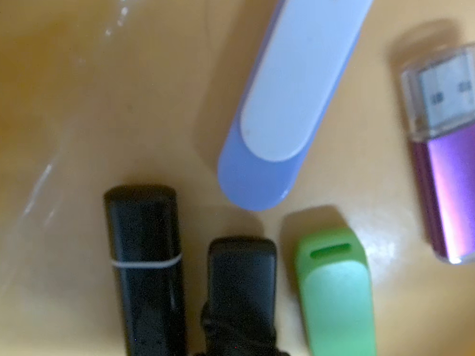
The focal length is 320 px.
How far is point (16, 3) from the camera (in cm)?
6.8
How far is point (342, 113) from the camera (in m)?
0.077
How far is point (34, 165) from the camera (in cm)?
8.1
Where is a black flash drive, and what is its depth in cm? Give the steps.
Location: (142, 210)
Opposite edges: (119, 289), (182, 283)
Apparent size = sqrt((182 - 119)^2 + (289 - 283)^2) = 63 px
Physical size ≈ 1.6 cm
Depth = focal length * physical size / apparent size = 320 * 1.6 / 63 = 8.1 cm
